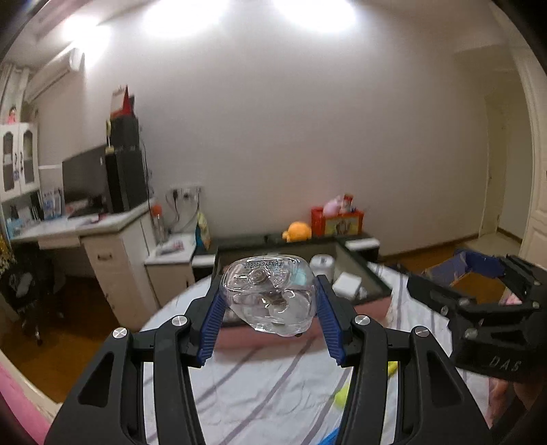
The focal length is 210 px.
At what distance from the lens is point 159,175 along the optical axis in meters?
1.281

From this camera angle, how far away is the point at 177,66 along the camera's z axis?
3.447 ft

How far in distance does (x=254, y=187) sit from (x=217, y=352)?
1219 millimetres

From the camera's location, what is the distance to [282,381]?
0.674ft

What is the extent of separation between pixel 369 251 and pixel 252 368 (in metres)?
1.199

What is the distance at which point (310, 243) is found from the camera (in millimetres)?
480

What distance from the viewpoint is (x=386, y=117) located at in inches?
52.50

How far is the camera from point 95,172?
1042 mm

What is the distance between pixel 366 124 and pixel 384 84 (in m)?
0.444

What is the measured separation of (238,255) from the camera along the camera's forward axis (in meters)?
0.459

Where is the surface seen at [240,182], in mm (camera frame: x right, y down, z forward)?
(-185, -280, 1373)

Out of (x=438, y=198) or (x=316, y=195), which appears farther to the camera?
(x=438, y=198)

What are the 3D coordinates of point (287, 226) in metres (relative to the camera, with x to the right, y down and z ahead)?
(0.135, 0.006, 1.508)

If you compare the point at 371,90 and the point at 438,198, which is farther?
the point at 438,198

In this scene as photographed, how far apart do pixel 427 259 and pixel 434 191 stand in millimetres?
683

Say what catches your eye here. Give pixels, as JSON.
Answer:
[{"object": "clear glass bottle", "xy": [269, 295]}]

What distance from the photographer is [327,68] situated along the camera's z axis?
1175mm

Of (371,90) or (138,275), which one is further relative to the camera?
(371,90)
